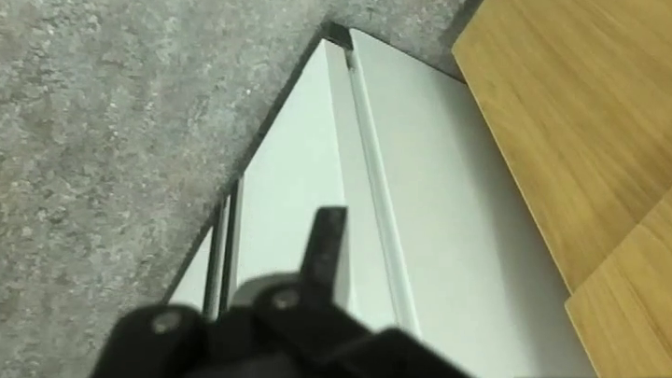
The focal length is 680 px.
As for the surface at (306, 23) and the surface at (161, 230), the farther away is the surface at (161, 230).
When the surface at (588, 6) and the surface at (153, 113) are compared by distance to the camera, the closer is the surface at (588, 6).
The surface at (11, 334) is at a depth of 156.7 centimeters.
